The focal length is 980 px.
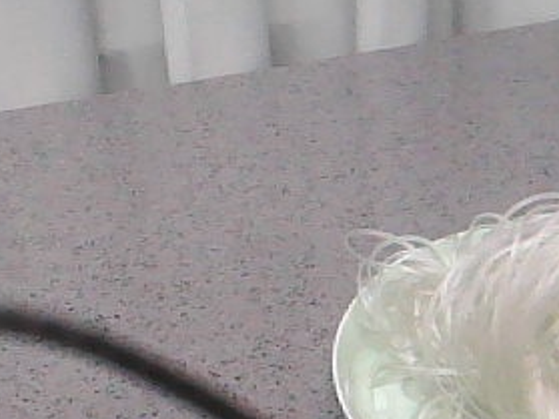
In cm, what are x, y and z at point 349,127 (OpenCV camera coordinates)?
(4.1, -4.8, 58.7)

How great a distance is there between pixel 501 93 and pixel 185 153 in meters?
0.193

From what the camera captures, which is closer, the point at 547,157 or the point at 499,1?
the point at 547,157

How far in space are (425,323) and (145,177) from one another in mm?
245

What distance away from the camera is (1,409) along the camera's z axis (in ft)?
1.312

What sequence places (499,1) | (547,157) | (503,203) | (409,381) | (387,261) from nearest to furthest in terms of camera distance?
(409,381)
(387,261)
(503,203)
(547,157)
(499,1)

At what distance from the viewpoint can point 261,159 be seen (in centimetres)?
56.2

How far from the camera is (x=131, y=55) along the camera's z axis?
70.2 centimetres

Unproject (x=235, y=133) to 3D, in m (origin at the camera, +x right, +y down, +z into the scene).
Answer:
(-0.027, -0.046, 0.593)

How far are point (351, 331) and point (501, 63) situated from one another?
30.1 centimetres

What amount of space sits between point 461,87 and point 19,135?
10.93 inches

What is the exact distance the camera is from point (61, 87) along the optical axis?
2.169 feet

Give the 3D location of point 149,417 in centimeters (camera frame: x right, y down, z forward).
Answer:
(-5.2, 8.4, 39.0)

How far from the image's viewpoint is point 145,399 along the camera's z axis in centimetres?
39.9

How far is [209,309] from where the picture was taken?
0.446m

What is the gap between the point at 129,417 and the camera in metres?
0.390

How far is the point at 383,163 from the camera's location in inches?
21.51

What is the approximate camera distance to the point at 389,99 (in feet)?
2.010

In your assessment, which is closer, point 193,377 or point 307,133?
point 193,377

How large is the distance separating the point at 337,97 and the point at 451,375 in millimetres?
303

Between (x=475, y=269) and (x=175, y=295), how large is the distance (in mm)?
167

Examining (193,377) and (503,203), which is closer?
(193,377)

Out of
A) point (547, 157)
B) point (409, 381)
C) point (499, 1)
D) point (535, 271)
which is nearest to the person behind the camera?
point (535, 271)
